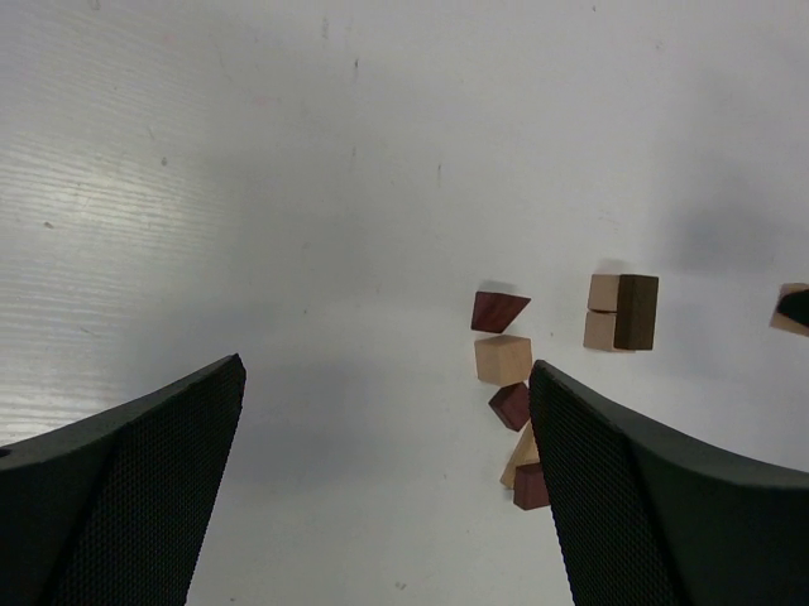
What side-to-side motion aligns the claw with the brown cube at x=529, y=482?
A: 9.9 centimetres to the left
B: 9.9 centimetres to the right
B: 9.9 centimetres to the right
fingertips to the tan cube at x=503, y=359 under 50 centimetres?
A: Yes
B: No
A: Yes
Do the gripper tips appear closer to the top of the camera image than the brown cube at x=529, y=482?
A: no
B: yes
B: yes
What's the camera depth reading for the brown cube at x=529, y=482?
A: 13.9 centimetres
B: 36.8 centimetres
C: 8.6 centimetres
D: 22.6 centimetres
B: 36.8 centimetres
